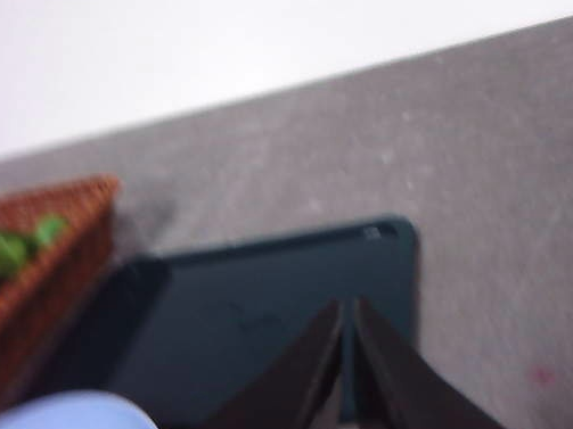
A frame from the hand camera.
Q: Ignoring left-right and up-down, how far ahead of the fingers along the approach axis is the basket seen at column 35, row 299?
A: 216 millimetres.
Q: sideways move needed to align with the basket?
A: 225 millimetres to the left.
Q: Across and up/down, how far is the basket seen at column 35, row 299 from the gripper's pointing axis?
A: 225 millimetres to the left, then 138 millimetres down.
